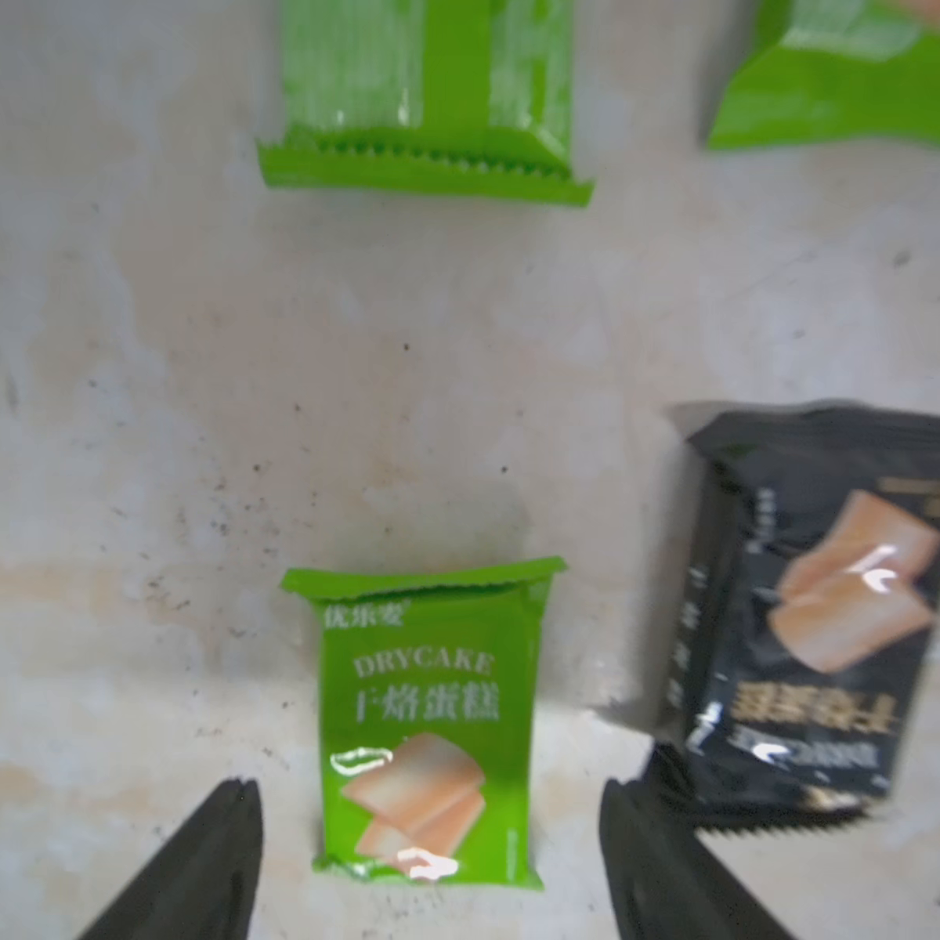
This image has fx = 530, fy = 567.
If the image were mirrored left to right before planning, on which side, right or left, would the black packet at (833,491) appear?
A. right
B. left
B. left
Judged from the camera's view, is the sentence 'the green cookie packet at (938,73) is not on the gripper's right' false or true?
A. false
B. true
A. false
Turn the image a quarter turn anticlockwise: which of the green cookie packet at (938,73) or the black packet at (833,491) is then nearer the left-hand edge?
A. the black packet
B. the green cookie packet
B. the green cookie packet
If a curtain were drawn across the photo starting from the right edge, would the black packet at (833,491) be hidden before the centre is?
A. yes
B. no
A. yes
